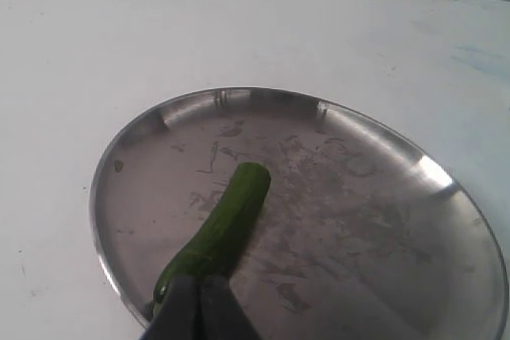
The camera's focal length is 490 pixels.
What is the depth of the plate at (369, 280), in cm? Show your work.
Physical span ≈ 25.4 cm
Edges: (105, 153), (502, 330)
Span in pixels = √((502 − 105)² + (330 − 153)²) = 435 px
Distance from the camera = focal length × physical span ÷ span in pixels = 490 × 25.4 ÷ 435 = 28.6 cm
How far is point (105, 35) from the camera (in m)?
0.46
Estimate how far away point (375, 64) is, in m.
0.50
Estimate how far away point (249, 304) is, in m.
0.26
